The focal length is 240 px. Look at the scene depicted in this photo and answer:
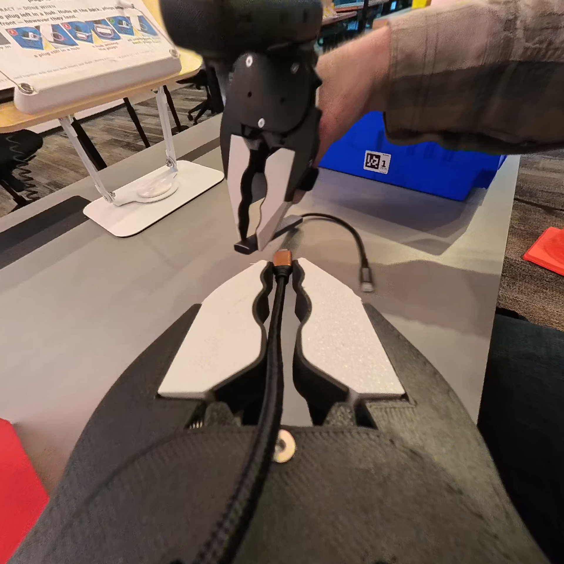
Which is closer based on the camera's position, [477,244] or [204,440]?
[204,440]

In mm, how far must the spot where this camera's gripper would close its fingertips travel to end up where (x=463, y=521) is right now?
119

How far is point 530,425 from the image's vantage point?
0.212 metres

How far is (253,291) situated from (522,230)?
1.763m

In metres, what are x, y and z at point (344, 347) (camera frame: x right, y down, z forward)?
(0.020, 0.021, 0.075)

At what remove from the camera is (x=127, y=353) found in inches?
9.33

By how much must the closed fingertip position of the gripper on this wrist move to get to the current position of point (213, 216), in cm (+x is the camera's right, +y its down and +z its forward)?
(-11.0, -9.4, 23.5)

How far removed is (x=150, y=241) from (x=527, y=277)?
4.898 feet

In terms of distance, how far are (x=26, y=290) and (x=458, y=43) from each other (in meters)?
0.527

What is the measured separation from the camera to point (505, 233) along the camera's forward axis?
11.38 inches

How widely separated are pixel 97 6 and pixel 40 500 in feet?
1.753

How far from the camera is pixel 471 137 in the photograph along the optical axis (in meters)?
0.231

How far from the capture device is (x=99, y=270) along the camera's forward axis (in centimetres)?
32.1

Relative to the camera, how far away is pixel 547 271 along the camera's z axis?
3.564ft

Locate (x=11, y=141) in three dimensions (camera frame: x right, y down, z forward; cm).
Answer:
(-124.4, -64.4, 108.6)

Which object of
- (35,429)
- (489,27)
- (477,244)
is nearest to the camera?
(489,27)

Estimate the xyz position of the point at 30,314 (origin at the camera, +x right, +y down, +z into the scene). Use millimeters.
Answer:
(-302, 39, 284)

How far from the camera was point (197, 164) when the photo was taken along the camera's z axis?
50.3cm

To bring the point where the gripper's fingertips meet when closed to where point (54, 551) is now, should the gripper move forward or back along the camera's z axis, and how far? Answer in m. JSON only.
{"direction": "back", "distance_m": 0.106}

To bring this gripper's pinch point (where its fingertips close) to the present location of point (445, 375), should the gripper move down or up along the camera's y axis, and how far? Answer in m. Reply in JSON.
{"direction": "down", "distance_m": 0.087}

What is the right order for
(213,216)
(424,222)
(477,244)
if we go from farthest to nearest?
(213,216), (424,222), (477,244)

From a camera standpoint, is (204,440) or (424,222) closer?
(204,440)

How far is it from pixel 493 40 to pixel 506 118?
5.9cm

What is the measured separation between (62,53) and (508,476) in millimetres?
637

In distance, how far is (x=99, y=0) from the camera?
311 mm

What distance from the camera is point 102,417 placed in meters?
0.058

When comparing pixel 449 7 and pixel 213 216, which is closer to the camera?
pixel 449 7
